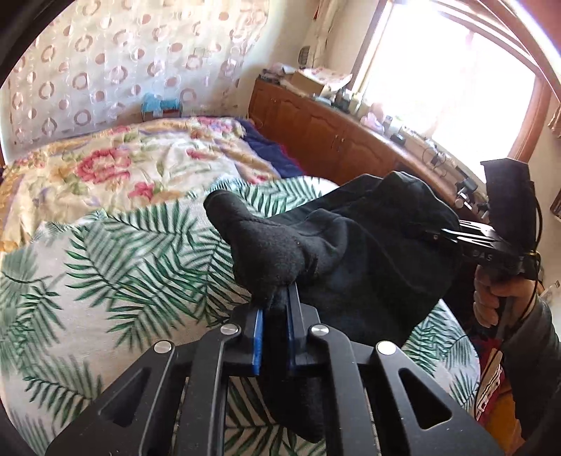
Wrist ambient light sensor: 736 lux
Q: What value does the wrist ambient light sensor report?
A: The wrist ambient light sensor reports 736 lux.
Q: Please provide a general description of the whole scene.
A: A dark piece of fabric is held above a bed covered with a sheet bearing a green leaf print, with black gripper jaws in the foreground and a hand holding another black device at the right. Floral bedding and a patterned curtain or wall covering appear behind the bed. A wooden surface holding assorted small items stands beneath a bright window.
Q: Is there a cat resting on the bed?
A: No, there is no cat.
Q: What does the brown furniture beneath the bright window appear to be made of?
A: Wood.
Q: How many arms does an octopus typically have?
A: An octopus typically has eight arms.
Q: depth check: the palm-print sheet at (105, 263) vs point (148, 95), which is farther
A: Point (148, 95).
